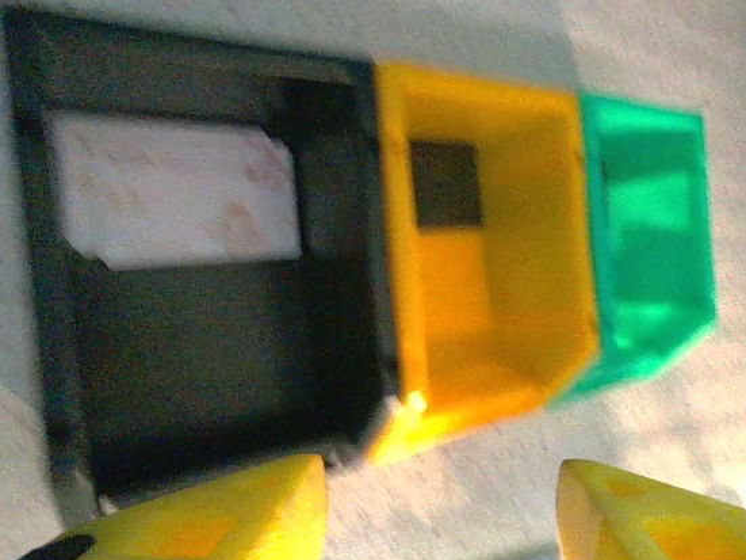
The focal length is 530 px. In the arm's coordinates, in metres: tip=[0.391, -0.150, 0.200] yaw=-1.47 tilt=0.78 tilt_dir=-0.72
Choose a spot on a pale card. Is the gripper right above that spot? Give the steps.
Pale card: pixel (175, 191)
Where the gripper would land: (211, 376)
Offset right in the picture ≈ -0.018 m
Offset up in the picture ≈ 0.083 m
Picture right, in the arm's axes = (cos(yaw), sin(yaw)) = (cos(-1.47), sin(-1.47)) = (0.101, -0.995)
Picture up, in the arm's axes = (-sin(yaw), cos(yaw)) = (0.995, 0.101)
Move = offset right * picture right + offset up * picture up = -0.018 * (0.101, -0.995) + 0.083 * (0.995, 0.101) = (0.081, 0.026) m
New position = tip + move = (0.391, -0.150) + (0.081, 0.026) = (0.472, -0.124) m
Distance to move = sqrt(0.081^2 + 0.026^2) = 0.085 m
Lined up (within 0.02 m)? 0.085 >= 0.02, so no
